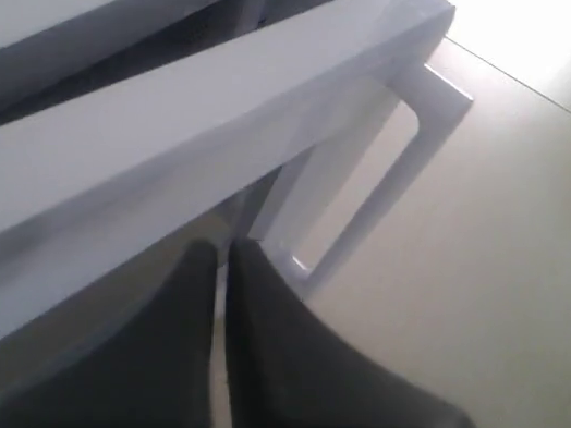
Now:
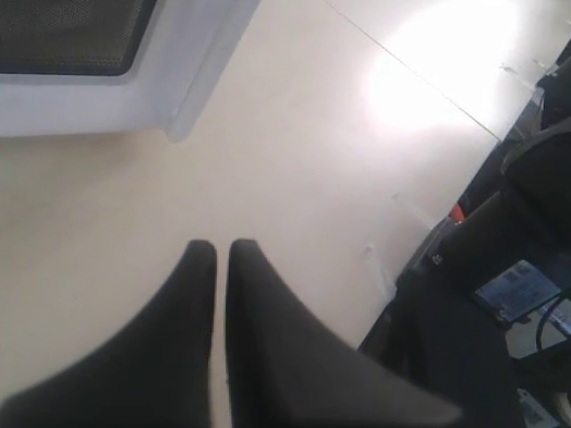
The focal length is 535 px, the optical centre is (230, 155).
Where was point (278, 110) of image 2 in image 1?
[440, 237]
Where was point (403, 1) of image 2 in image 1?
out of view
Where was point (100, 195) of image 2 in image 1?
out of view
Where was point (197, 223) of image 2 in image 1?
out of view
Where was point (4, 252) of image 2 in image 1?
out of view
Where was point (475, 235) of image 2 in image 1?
out of view
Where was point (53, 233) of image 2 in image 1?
out of view
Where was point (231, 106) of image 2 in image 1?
[385, 251]
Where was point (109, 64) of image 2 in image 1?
hidden
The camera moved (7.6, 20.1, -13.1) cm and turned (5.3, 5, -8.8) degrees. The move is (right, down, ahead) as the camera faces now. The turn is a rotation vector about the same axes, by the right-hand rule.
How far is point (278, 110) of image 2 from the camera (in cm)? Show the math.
In image 1: (440, 237)
Lens distortion: small
With the camera's turn undone = (440, 237) rotated by (-5.3, -5, 8.8) degrees = (373, 313)
Disparity in y = 313 - 110 = 203 px
Pixels from centre = 313 - 155 = 158 px
Depth = (focal length · move down - pixels from centre · move ahead) / disparity = (535 · 20.1 - 158 · (-13.1)) / 203 = (10753.5 - (-2069.8)) / 203 = 12823.3 / 203 = 63.2 cm
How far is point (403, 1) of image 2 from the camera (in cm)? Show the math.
In image 1: out of view, so can't triangulate
Estimated depth ≈ 106.7 cm
